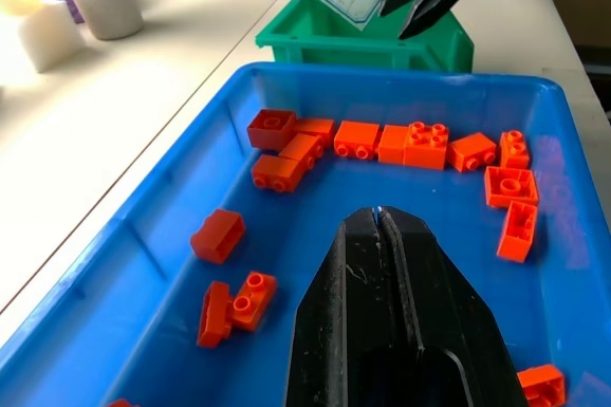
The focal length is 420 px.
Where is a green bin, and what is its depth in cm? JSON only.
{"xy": [322, 28], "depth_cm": 41.8}
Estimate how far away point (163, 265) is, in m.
0.23
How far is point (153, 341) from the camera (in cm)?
21.2
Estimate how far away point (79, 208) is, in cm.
30.1
